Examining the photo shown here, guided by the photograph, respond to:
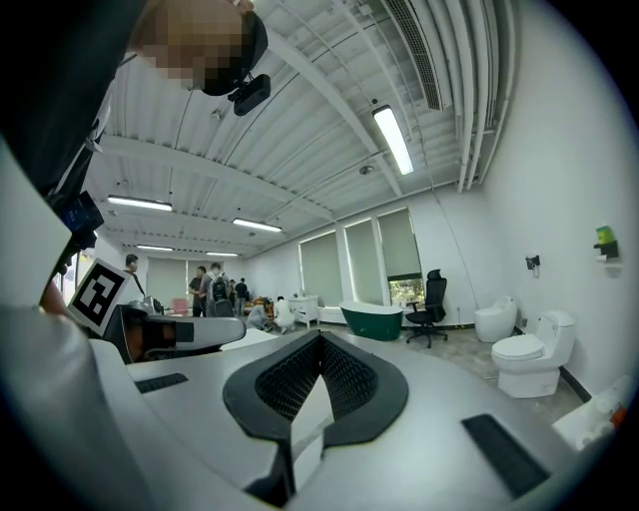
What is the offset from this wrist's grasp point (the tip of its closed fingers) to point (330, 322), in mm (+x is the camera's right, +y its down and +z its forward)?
(258, 1606, 3529)

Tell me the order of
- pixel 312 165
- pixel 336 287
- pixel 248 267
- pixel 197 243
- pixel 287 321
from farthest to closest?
pixel 248 267, pixel 197 243, pixel 336 287, pixel 287 321, pixel 312 165

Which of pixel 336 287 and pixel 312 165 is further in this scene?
pixel 336 287

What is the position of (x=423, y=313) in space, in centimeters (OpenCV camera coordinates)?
(164.9, 91.4, 208.2)

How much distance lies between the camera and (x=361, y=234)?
3.472 meters

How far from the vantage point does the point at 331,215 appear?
3.605 metres

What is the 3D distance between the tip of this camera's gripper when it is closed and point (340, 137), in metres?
2.110

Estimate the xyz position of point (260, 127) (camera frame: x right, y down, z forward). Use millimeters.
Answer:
(-663, -1416, 1291)

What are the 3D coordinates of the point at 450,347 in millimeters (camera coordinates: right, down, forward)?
(1776, 1245, 1510)

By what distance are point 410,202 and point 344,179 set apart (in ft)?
4.807

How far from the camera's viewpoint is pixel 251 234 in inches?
142.83

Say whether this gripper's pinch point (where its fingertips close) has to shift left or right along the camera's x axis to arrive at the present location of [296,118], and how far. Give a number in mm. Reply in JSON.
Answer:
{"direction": "left", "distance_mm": 255}

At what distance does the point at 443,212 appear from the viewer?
7.541 feet

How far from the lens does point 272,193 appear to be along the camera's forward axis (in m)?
2.321

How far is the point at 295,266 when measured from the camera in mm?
4691

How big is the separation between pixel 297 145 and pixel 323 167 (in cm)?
56.6

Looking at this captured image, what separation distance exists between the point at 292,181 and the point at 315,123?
109.4cm

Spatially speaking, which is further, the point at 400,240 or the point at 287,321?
the point at 287,321

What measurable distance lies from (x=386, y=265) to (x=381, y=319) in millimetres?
1208

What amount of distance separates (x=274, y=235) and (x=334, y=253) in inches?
78.77

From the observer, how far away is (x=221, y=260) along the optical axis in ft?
17.902

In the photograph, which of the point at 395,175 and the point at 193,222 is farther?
the point at 193,222

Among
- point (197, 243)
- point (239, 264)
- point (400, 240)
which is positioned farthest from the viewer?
point (239, 264)

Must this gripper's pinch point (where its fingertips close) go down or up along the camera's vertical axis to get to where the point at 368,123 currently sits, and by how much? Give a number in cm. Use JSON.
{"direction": "up", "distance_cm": 157.5}

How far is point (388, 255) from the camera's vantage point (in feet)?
10.009

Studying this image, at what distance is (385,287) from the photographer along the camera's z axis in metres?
2.995

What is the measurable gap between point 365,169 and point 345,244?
2.161 meters
